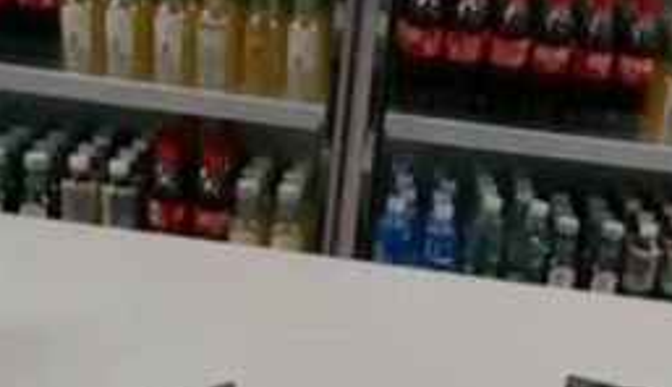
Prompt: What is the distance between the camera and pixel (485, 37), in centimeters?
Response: 140.8 cm

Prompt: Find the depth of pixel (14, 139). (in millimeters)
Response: 1596 mm

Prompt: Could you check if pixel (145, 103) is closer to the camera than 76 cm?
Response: nope

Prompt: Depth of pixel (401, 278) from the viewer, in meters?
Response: 0.634 m

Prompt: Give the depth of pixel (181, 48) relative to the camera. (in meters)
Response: 1.445 m

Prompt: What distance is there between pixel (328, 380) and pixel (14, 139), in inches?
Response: 49.1 in

